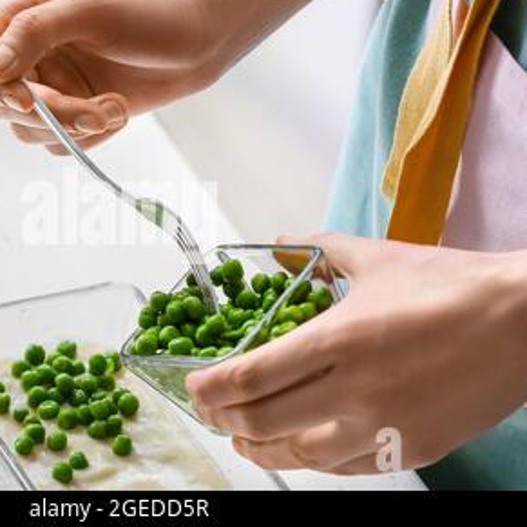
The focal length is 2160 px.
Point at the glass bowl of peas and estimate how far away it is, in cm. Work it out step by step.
Pixel: (239, 317)
Edge pixels: (129, 368), (325, 259)
Apparent size = √((325 - 129)² + (368 - 259)²) = 224 px
True size ≈ 9.6 cm
Distance from the camera = focal length · true size / apparent size = 2160 · 9.6 / 224 = 92.6 cm
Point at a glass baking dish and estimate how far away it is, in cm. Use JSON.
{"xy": [47, 330], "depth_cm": 103.6}
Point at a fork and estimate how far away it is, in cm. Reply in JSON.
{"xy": [84, 160], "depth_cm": 99.2}
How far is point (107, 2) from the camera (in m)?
1.062
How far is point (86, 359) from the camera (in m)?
1.030
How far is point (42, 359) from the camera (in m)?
1.018
